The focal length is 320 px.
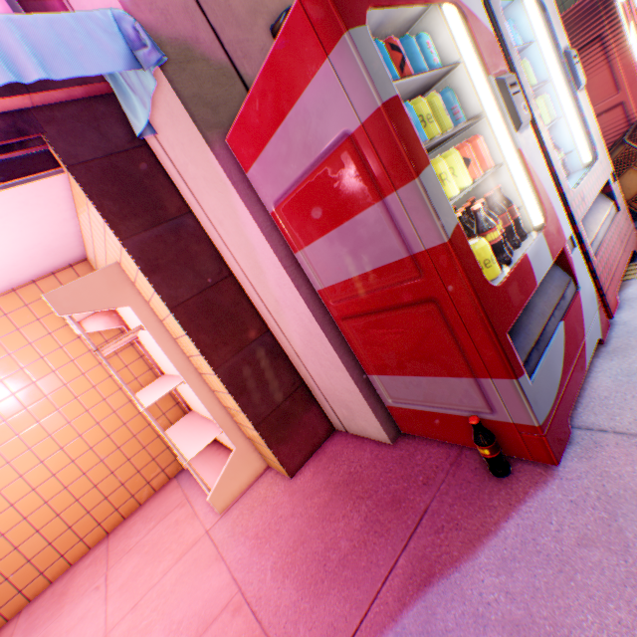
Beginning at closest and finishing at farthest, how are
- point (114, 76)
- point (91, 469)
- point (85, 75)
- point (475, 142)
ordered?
point (85, 75) < point (475, 142) < point (114, 76) < point (91, 469)

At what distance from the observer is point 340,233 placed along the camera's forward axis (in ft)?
4.91

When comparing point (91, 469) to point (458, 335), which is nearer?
point (458, 335)

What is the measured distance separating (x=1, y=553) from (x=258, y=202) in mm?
3801

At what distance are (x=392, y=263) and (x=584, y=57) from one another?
4343mm

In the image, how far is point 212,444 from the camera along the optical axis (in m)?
3.57

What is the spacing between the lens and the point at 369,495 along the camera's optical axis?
6.04ft

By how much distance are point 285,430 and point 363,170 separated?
6.20 feet

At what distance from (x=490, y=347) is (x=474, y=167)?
905 mm

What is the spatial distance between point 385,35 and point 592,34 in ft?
11.9

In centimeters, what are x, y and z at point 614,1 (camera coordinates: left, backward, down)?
(-301, -324, -322)

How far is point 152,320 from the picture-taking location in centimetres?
239

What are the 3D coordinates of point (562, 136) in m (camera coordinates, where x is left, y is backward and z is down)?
(-1.80, -2.35, -1.34)

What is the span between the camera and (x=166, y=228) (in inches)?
84.0

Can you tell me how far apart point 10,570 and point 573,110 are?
5853 mm

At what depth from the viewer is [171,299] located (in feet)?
6.87

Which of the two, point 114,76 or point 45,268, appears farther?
point 45,268

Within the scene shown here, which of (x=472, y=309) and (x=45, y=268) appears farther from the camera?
(x=45, y=268)

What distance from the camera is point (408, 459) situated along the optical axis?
1.92m

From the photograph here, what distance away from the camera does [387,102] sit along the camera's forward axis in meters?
1.06

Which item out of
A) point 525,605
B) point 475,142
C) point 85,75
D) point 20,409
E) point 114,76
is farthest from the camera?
point 20,409

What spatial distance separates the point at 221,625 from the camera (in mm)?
1618

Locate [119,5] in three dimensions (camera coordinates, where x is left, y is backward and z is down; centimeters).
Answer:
(97, -155, -153)
